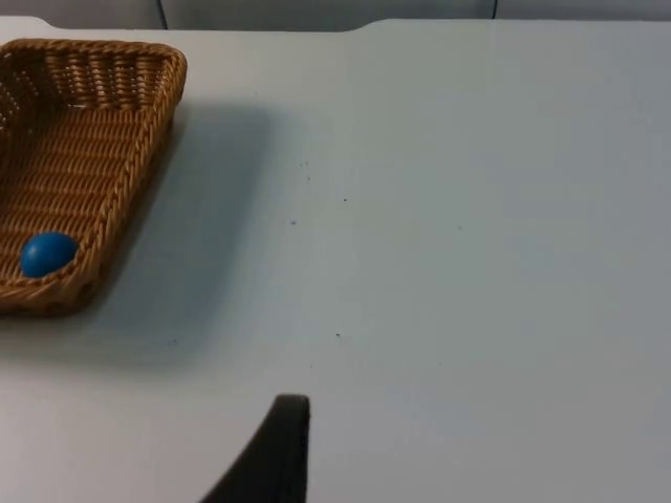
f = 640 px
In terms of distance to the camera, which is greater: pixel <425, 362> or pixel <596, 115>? pixel <596, 115>
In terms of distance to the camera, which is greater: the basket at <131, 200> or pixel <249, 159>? pixel <249, 159>
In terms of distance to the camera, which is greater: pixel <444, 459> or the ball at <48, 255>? the ball at <48, 255>
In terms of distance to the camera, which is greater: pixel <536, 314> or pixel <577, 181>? pixel <577, 181>
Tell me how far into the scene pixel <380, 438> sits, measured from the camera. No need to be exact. about 40 centimeters
